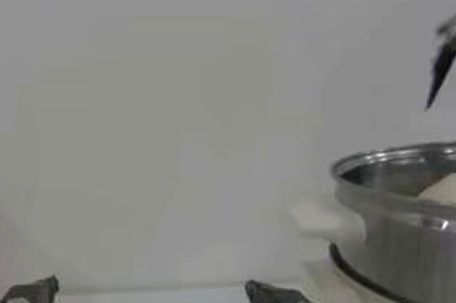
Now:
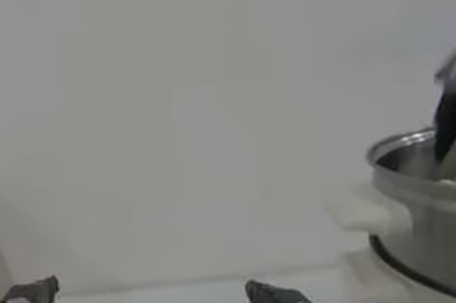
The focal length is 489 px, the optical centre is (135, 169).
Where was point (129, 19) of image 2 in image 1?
[117, 25]
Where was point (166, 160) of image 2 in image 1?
[145, 165]
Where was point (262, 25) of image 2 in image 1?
[246, 40]
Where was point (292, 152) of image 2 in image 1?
[267, 165]
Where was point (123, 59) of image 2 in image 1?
[109, 64]
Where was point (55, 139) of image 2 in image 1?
[37, 138]
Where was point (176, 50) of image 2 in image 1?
[161, 59]
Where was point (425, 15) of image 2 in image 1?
[400, 41]
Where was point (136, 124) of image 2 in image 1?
[118, 128]
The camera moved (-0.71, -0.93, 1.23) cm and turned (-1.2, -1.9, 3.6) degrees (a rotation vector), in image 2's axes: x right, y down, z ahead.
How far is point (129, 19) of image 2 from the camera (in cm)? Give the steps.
In image 1: (117, 25)
Lens distortion: small
With the camera's turn undone = (117, 25) rotated by (1.2, 1.9, -3.6) degrees = (124, 15)
Parallax in x = 124 - 129 = -5 px, too small to triangulate
Depth: about 66.3 cm
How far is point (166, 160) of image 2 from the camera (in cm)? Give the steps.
In image 1: (145, 165)
Lens distortion: small
With the camera's turn undone = (145, 165) rotated by (1.2, 1.9, -3.6) degrees = (161, 154)
Parallax in y = 154 - 160 = -6 px, too small to triangulate
Depth: about 69.3 cm
